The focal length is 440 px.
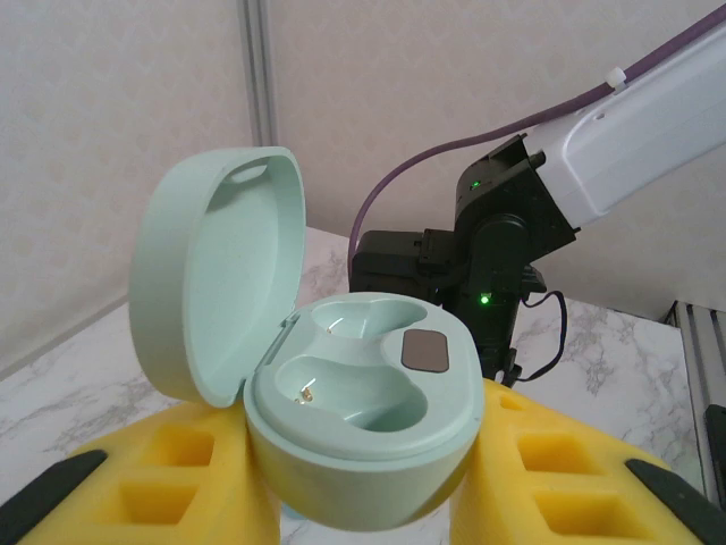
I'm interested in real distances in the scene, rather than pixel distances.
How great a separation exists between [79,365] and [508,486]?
58.8 cm

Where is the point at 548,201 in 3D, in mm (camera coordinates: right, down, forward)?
(110, -41, 259)

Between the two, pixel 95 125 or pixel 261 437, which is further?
pixel 95 125

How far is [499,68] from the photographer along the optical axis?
0.61 meters

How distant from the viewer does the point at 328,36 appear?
0.70 m

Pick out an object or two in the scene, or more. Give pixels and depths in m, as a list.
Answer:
- case [342, 397]: 0.075 m

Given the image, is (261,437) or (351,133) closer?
(261,437)

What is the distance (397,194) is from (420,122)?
0.13 m

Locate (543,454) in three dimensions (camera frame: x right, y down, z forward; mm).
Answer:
(28, 28, 67)

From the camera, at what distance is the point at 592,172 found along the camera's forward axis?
0.816 ft

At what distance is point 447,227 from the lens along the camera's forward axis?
2.522 feet

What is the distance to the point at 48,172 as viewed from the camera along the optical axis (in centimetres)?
51.3

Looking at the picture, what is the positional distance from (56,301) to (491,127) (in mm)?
647

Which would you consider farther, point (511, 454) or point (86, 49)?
point (86, 49)

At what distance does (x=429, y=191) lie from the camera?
750mm

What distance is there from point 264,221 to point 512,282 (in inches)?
8.57

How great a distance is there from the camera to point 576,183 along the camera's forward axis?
25.0 centimetres

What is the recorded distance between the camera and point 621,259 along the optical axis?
65.8 centimetres
